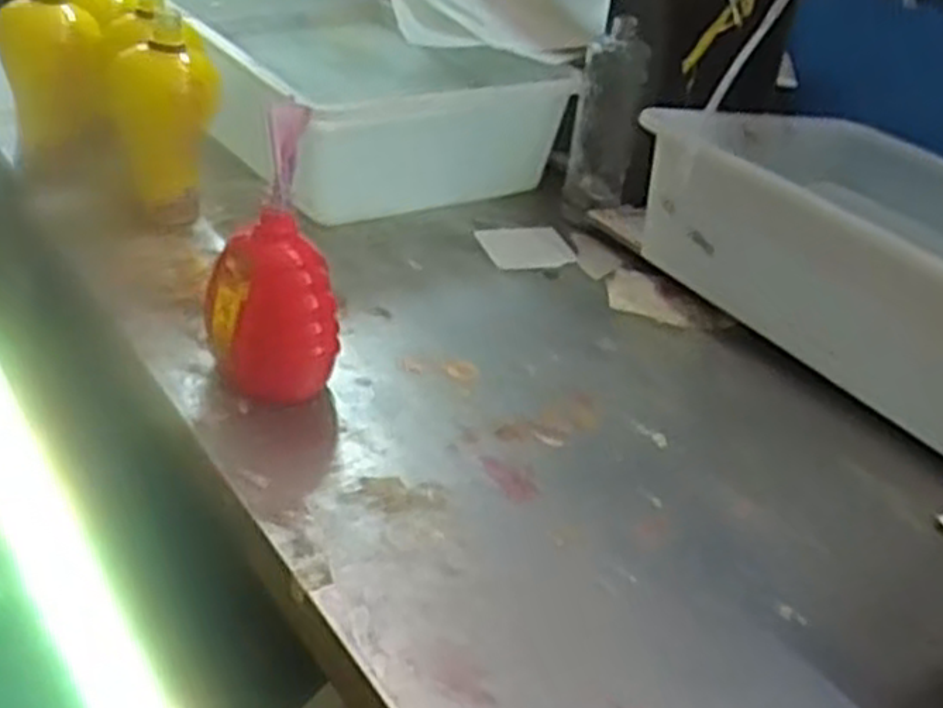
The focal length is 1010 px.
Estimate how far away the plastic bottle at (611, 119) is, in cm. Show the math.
Opposite edges: (620, 15), (583, 224)
True size ≈ 24.9 cm
Size in pixels = √((620 - 583)² + (224 - 15)²) = 212 px
Distance from the camera = focal length · true size / size in pixels = 1010 · 24.9 / 212 = 118.6 cm
